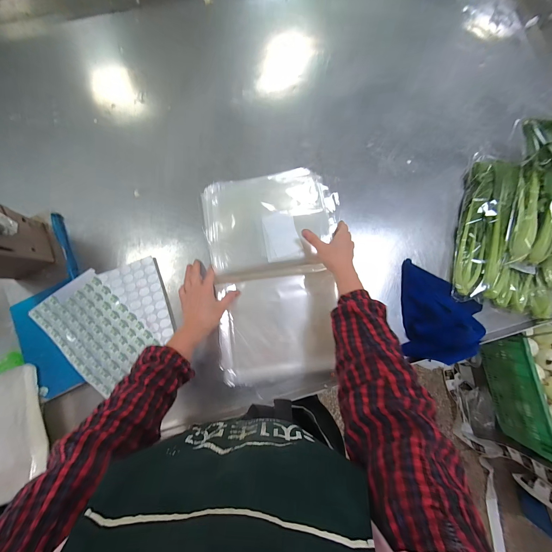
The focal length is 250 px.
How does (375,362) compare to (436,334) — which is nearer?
(375,362)

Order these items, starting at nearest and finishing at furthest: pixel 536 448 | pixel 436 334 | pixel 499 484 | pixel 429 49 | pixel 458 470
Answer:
pixel 458 470, pixel 436 334, pixel 429 49, pixel 536 448, pixel 499 484

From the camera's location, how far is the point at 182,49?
0.71m

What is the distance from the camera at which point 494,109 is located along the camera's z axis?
632 mm

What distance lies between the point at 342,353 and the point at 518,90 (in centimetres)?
84.9

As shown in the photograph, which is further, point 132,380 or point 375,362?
point 132,380

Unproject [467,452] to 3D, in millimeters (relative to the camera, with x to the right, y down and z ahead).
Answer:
(914, 842, 1183)

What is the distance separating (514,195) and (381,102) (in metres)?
0.38

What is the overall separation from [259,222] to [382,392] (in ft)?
1.25

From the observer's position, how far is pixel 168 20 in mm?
693

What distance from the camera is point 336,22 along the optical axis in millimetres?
691

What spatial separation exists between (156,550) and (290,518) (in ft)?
0.34

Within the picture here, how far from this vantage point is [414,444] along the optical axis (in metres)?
0.24

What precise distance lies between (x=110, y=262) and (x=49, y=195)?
0.21 m

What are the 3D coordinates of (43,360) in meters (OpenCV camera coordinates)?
(-0.444, 0.162, 0.475)

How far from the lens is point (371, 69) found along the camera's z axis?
0.67 metres

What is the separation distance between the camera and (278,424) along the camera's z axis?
34.9 cm

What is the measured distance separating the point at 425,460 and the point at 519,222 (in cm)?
53.9

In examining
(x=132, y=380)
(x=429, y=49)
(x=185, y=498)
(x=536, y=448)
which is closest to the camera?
(x=185, y=498)

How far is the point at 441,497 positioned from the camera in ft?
0.68

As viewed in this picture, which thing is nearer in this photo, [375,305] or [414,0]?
[375,305]

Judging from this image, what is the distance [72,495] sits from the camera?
23.3 centimetres

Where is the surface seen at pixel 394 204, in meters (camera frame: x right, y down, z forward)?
(0.274, -0.165, 0.575)
